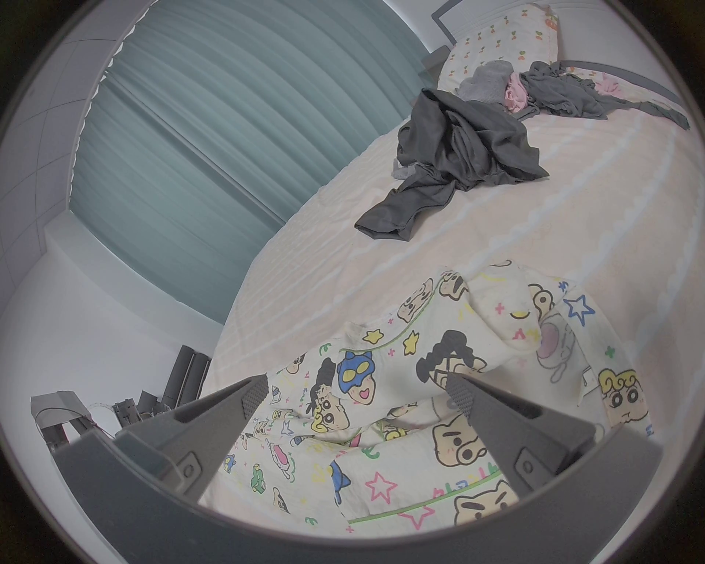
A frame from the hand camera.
[request] Tell me the distance from the viewpoint to the spot at [381, 440].
(a) 12.4 cm (b) 6.0 cm
[reply] (a) 12.4 cm
[request] Now find how far the spot at [255, 216] is from the spot at [318, 161].
(a) 131.1 cm (b) 65.7 cm
[reply] (b) 65.7 cm
[request] depth from camera for the spot at [314, 122]
(a) 212.4 cm (b) 102.3 cm
[reply] (b) 102.3 cm
[request] What's the extra depth of the spot at [255, 216] beyond the spot at [346, 267]?
(a) 1016.8 cm (b) 222.3 cm (c) 475.4 cm (d) 104.0 cm
[reply] (d) 104.0 cm
[request] Can you tell me whether the spot at [318, 161] or the spot at [388, 198] is closer to the camera?
(a) the spot at [318, 161] (b) the spot at [388, 198]
[reply] (b) the spot at [388, 198]
[request] Let me know the depth of the spot at [351, 387].
(a) 24.7 cm (b) 15.8 cm
[reply] (b) 15.8 cm
